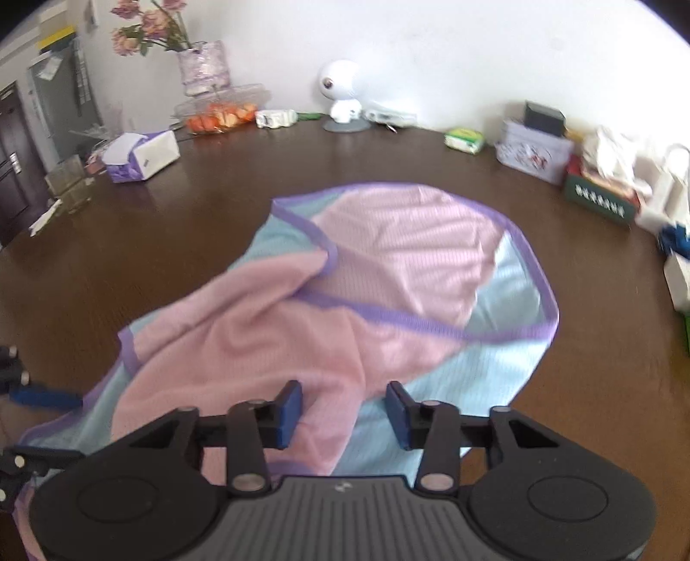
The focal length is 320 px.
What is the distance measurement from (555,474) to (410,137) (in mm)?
510

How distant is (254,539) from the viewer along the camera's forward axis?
0.039m

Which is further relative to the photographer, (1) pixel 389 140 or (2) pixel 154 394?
(1) pixel 389 140

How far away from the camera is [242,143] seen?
51.2cm

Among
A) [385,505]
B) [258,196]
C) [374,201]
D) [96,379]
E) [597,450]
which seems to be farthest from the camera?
[258,196]

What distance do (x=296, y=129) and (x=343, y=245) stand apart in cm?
39.7

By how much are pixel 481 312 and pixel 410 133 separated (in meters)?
0.397

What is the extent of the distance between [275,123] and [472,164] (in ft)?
1.290

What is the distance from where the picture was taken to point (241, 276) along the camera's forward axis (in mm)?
221

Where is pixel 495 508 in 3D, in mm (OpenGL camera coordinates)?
(28, -36, -46)

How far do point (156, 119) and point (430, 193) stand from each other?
1.572 meters

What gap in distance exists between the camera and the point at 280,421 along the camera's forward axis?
97 mm

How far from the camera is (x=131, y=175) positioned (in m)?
0.458

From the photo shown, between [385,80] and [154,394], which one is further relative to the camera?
[385,80]

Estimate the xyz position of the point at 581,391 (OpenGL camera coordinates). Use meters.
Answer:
(0.151, -0.050, -0.159)

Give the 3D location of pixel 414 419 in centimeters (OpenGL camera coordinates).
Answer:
(2.2, -3.4, -9.5)

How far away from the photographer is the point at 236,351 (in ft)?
0.635

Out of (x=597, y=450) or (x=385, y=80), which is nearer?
(x=597, y=450)

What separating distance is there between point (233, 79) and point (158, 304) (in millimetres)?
786

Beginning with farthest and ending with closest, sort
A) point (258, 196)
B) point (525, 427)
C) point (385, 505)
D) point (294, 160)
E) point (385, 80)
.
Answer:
point (385, 80)
point (294, 160)
point (258, 196)
point (525, 427)
point (385, 505)

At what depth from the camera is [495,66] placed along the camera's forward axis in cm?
33.4

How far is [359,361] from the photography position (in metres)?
0.181

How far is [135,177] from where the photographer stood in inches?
18.18
